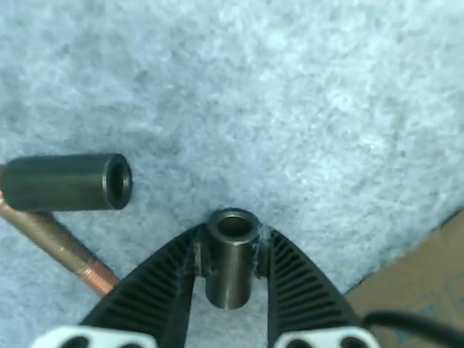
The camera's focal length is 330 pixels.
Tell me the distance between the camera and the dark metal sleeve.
10.8cm.
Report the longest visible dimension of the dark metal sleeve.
3.7cm.
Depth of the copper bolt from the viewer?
11.9cm.
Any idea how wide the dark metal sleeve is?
1.5cm.
